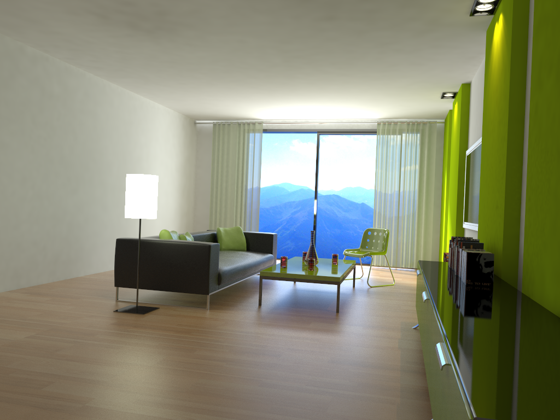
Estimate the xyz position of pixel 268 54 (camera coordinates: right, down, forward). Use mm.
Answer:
(-126, -1673, 5214)

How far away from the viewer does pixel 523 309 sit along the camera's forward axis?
2.20 m

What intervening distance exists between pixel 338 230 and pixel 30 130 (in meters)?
10.9

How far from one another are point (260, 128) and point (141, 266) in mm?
5004

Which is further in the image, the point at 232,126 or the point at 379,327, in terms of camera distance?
the point at 232,126

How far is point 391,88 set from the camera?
6434 millimetres

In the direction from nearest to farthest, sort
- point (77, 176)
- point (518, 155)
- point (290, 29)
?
1. point (518, 155)
2. point (290, 29)
3. point (77, 176)

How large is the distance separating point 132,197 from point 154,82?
287 cm

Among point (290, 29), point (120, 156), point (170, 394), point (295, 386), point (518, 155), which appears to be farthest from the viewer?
point (120, 156)

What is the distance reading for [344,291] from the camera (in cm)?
596

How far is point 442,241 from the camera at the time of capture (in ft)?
26.1

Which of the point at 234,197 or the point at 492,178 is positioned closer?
the point at 492,178

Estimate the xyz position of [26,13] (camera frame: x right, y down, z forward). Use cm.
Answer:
(-227, -175, 434)

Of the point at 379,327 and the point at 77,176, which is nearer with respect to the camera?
the point at 379,327

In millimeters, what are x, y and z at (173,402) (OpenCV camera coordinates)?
(-535, 964, 2425)

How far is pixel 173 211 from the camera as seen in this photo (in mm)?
8753

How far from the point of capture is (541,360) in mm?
1428

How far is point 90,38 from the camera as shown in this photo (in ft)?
16.2

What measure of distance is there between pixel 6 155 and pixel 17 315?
6.06ft

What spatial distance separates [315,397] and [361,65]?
13.1 ft

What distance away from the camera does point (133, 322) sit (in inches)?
158

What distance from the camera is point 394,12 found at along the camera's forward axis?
13.1ft

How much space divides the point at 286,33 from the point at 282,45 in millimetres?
345
